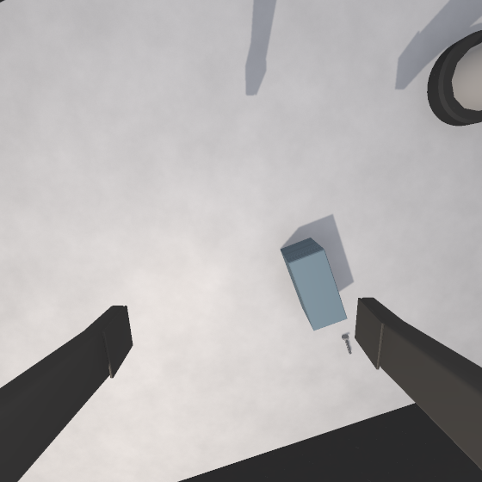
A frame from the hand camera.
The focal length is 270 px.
The range from the camera to the bolt is 37 cm.
The remaining forward travel before the fingers are even with the block is 16 cm.
Depth-wise, along the approach, the spot at pixel (125, 262) lies in front of the fingers by 22 cm.
In the plane perpendicular to the gripper's axis, the tool must move to align with the bolt by 15 cm right and 16 cm down.
In the end effector's own frame, reaching the spot at pixel (268, 225) takes a move of 4 cm right, 0 cm up and 22 cm forward.
The forward offset of the spot at pixel (55, 22) from the gripper's fingertips along the tool axis is 22 cm.
Compared with the fingertips, the block sits off to the side by 8 cm right.
